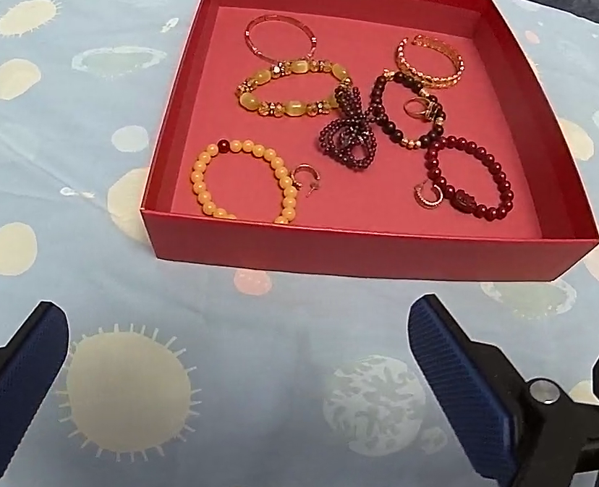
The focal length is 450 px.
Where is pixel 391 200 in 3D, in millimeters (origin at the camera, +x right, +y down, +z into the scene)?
(55, -25, 262)

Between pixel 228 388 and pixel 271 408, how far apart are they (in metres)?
0.022

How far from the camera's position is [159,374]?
0.198 meters

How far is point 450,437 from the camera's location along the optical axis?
0.662 feet

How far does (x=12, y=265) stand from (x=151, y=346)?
3.63 inches

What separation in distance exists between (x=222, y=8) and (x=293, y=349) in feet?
0.921

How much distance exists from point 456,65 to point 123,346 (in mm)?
319

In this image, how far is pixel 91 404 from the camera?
0.185 m

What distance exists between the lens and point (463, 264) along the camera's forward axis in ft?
0.728

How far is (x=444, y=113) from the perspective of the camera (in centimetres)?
29.6

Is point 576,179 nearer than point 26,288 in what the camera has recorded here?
No

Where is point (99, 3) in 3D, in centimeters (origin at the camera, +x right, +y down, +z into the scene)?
(-17.4, -21.0, 32.3)

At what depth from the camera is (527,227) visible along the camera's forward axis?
0.265 metres

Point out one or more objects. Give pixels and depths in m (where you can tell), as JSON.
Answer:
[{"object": "tangled purple strand", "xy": [347, 137]}, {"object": "thin pink bangle", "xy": [281, 37]}, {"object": "shallow red box", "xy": [364, 243], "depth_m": 0.199}, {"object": "gold cuff", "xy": [429, 58], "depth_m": 0.333}]

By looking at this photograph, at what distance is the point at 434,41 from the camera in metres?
0.336

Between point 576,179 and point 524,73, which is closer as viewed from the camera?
point 576,179

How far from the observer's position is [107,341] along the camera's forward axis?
0.201 m

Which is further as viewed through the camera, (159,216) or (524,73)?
(524,73)
